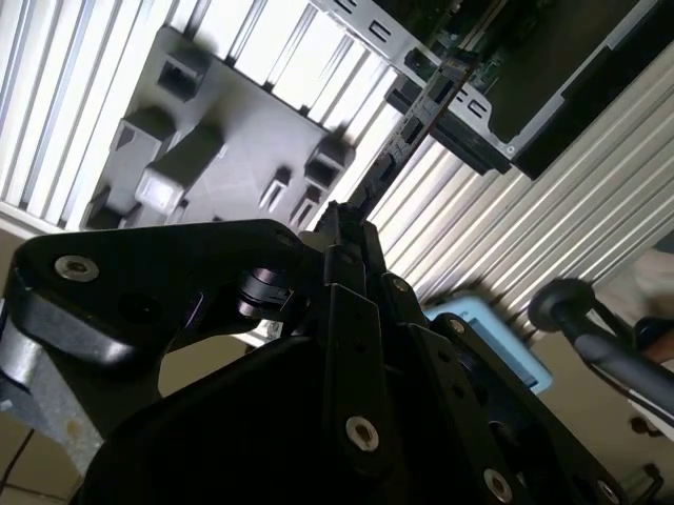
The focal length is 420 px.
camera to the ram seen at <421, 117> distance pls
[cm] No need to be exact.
16 centimeters
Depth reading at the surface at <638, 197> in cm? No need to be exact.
45 centimeters
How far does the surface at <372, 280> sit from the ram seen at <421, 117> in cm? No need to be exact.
7 centimeters
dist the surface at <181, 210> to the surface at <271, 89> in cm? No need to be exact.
15 centimeters
